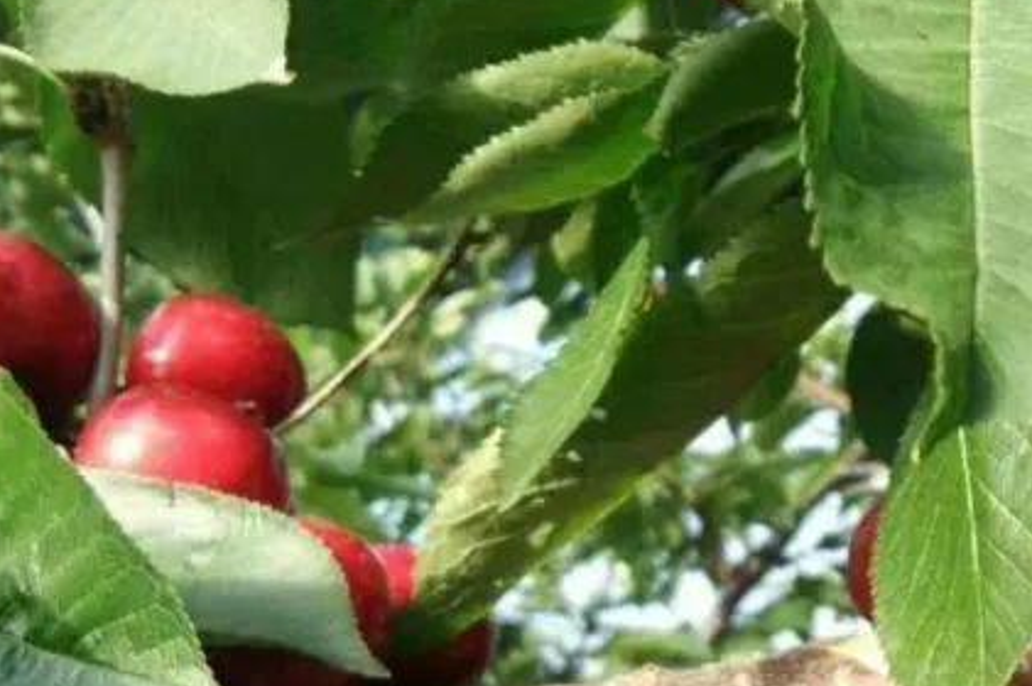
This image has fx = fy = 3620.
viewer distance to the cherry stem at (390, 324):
43.9cm
